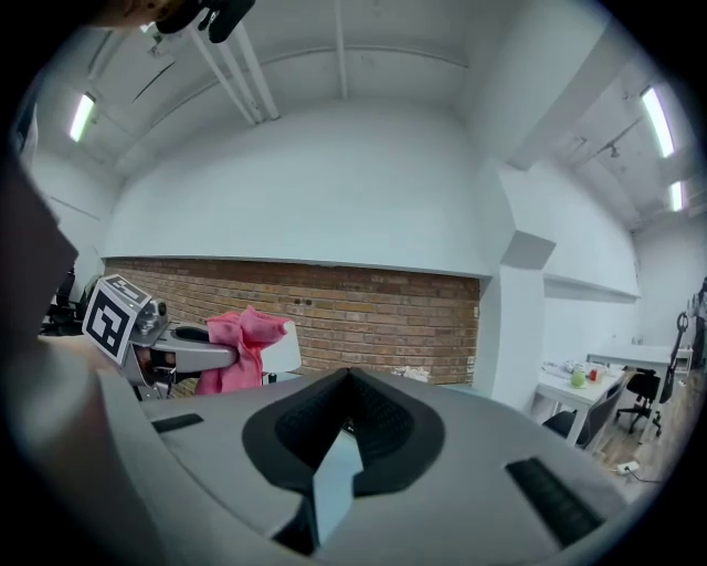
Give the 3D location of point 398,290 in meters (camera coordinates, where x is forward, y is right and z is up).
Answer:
(0.927, 0.255, -0.052)

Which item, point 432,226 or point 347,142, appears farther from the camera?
point 347,142

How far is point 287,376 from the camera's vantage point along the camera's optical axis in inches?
32.47

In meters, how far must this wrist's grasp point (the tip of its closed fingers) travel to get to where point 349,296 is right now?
0.828

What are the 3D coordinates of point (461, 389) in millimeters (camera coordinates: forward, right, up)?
(752, 613, -618)

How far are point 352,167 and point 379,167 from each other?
16.2 centimetres

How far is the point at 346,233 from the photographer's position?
2.775ft

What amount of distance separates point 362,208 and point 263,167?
2.597 ft

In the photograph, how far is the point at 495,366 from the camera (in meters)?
0.657

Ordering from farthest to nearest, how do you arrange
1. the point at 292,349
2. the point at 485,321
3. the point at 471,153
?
the point at 471,153, the point at 485,321, the point at 292,349

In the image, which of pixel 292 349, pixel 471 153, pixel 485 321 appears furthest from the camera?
pixel 471 153

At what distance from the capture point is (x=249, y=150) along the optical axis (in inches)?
39.12

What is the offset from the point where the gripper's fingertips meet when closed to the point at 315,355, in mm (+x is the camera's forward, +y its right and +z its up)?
(784, -209, -370)

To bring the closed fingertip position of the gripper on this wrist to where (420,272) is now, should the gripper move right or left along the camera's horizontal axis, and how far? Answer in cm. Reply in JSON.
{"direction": "right", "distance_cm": 39.8}

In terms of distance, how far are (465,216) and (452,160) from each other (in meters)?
0.440

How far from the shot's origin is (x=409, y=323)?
897mm

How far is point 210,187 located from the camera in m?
0.968

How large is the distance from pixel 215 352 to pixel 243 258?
88.5 cm

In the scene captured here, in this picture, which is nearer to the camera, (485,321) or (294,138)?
(485,321)

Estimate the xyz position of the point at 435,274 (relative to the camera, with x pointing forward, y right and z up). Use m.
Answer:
(0.927, 0.488, 0.038)

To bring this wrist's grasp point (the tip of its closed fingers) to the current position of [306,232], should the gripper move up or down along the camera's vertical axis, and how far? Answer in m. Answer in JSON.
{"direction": "up", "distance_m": 0.312}

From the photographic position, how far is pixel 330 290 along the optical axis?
3.096ft

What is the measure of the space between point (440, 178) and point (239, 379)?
1.244m

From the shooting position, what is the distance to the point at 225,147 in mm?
1033

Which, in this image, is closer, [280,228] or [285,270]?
[280,228]

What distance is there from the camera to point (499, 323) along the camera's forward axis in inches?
27.35

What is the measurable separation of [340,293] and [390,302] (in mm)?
285
